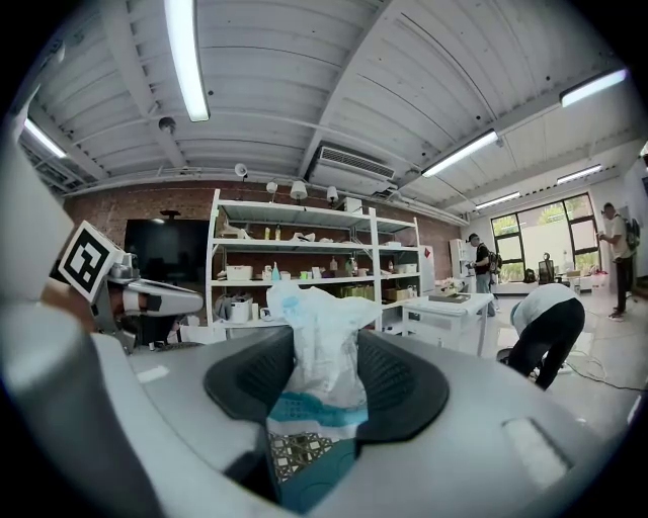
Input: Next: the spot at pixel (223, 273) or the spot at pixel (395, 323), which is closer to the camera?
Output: the spot at pixel (223, 273)
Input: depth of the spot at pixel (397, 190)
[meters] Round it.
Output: 2.7 meters
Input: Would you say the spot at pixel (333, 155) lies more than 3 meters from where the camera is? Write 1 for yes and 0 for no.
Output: 0
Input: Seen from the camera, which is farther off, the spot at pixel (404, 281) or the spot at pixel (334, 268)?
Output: the spot at pixel (404, 281)
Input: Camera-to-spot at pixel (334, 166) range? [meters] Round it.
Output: 2.0 meters
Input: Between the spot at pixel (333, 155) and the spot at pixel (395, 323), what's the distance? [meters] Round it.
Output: 2.7 meters
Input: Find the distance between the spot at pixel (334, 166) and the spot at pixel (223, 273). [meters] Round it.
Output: 2.0 meters
